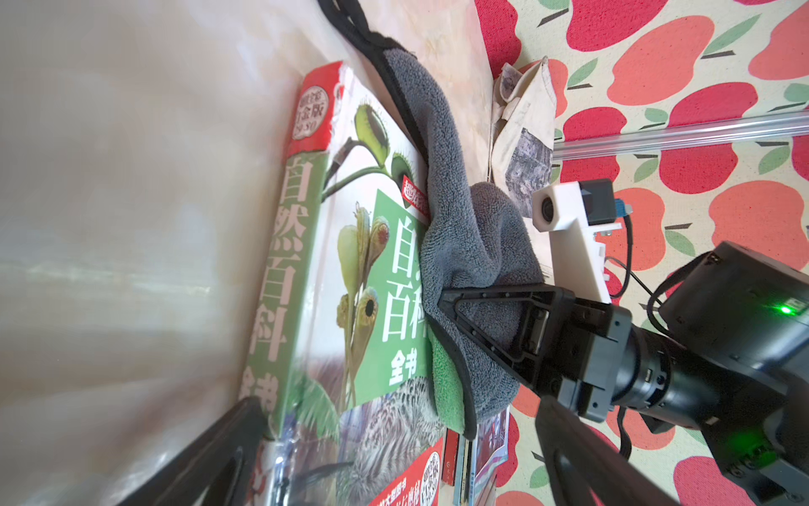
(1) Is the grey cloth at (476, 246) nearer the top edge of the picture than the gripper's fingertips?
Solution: Yep.
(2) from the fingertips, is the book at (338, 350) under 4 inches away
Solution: yep
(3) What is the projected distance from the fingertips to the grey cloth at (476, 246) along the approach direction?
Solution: The axial distance from the jaws to the grey cloth is 4.2 inches.
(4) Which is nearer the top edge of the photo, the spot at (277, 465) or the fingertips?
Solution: The fingertips are nearer the top of the photo than the spot at (277, 465).
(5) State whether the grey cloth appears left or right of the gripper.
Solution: In this image, the grey cloth sits on the gripper's right.
